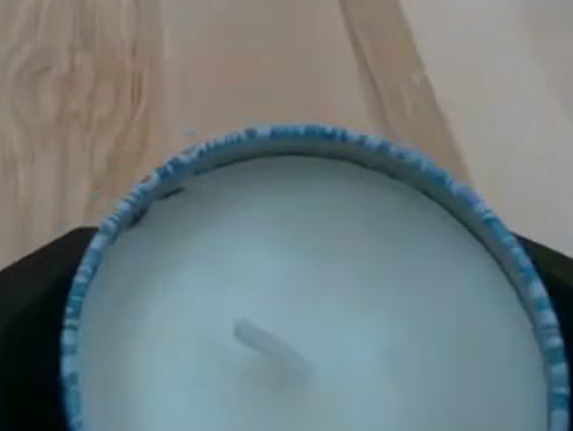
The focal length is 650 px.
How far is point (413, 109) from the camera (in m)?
0.16
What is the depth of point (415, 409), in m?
0.08
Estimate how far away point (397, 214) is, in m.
0.09
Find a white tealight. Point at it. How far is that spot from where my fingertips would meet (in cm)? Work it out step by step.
Where the fingertips would meet: pixel (291, 262), depth ≈ 11.0 cm
White tealight: pixel (314, 365), depth ≈ 8.5 cm
Forward = object depth - fingertip depth = 8.5 - 11.0 = -2.5 cm
Right of the fingertips ≈ 0.1 cm
Down from the fingertips ≈ 0.9 cm
Straight-line distance = sqrt(forward^2 + right^2 + down^2) = sqrt((-2.5)^2 + 0.1^2 + 0.9^2) = 2.7 cm
